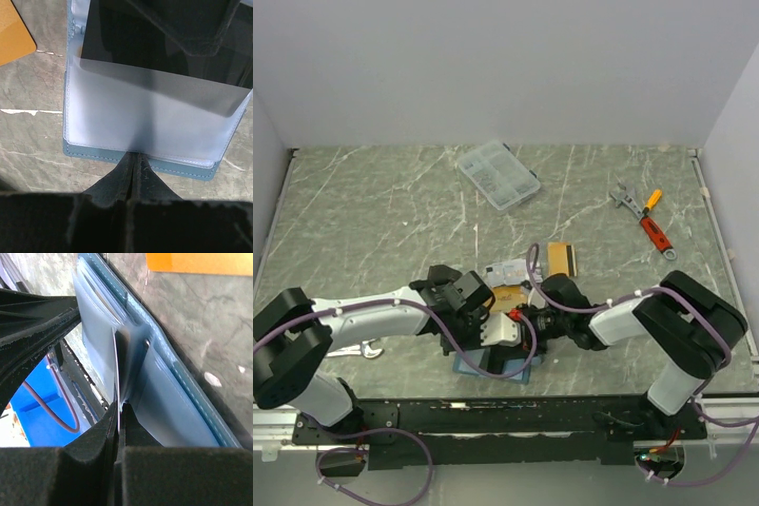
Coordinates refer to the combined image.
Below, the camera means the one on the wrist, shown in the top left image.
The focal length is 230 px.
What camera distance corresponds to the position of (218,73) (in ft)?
0.345

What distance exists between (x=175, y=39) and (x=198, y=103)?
0.040m

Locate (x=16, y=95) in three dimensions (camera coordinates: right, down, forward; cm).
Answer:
(-6.6, -1.9, 14.3)

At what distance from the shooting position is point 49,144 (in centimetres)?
15.9

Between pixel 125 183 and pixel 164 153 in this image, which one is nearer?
pixel 125 183

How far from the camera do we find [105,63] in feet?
0.367

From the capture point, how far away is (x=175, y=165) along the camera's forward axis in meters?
0.144

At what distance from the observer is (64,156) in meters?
0.163

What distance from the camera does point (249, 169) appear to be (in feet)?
0.492

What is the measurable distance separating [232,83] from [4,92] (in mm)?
130

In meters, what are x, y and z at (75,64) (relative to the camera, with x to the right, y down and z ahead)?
(-0.025, -0.031, 0.117)

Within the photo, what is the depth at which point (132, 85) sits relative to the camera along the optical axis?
0.383 ft

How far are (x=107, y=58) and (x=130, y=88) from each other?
0.019 m

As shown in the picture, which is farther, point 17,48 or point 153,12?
point 17,48

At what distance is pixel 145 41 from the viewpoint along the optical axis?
0.329ft

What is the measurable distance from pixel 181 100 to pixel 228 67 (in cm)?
2.8

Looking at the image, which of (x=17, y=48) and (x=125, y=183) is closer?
(x=125, y=183)
